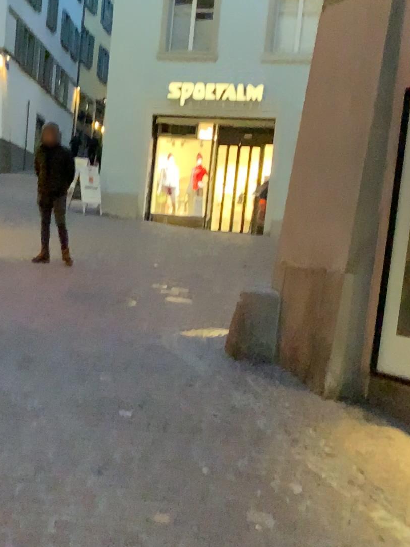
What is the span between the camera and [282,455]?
4054 mm

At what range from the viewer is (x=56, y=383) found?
4681 millimetres

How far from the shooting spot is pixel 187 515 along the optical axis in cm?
312

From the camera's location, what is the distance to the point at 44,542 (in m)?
2.66

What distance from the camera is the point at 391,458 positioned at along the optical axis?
4327mm

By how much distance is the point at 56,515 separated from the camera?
2901 millimetres
